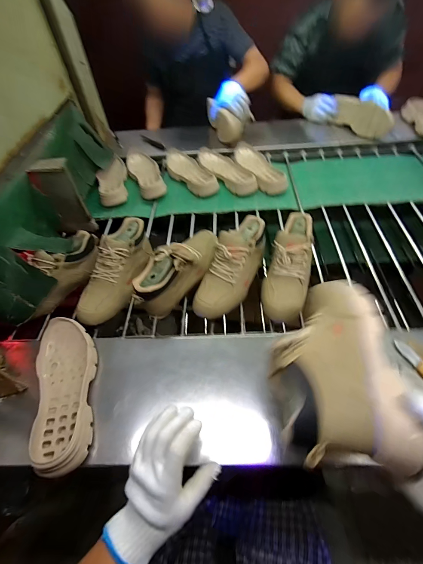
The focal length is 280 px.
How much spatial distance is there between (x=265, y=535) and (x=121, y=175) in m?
1.086

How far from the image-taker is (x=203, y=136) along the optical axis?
1364mm

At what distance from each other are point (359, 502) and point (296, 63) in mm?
1856

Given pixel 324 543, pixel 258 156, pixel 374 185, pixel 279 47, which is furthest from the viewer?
pixel 279 47

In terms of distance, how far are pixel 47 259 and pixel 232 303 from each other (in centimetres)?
44.1

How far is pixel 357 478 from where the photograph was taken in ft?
3.294

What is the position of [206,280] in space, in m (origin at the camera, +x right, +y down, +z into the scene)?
(-0.011, -0.003, 0.670)

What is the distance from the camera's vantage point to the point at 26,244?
0.651 m

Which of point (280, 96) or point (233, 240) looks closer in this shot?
point (233, 240)

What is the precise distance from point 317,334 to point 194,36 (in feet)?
4.497

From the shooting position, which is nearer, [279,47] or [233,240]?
[233,240]

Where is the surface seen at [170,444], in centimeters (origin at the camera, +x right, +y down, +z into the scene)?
(-5.6, 21.9, 37.5)

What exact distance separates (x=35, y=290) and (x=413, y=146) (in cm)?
138.9

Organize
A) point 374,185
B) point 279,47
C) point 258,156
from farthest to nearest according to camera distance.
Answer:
1. point 279,47
2. point 258,156
3. point 374,185

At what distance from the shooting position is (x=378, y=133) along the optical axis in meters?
1.043

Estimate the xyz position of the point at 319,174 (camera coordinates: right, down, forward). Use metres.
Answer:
(0.376, -0.373, 0.967)

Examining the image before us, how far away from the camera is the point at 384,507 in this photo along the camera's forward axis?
3.124 ft

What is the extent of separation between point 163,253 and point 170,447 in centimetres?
38.9

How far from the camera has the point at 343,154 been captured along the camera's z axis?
1.089 metres

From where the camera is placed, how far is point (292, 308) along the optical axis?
624mm

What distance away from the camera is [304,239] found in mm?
640

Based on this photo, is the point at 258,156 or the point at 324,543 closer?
the point at 324,543

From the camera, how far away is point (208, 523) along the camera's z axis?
1.681 ft
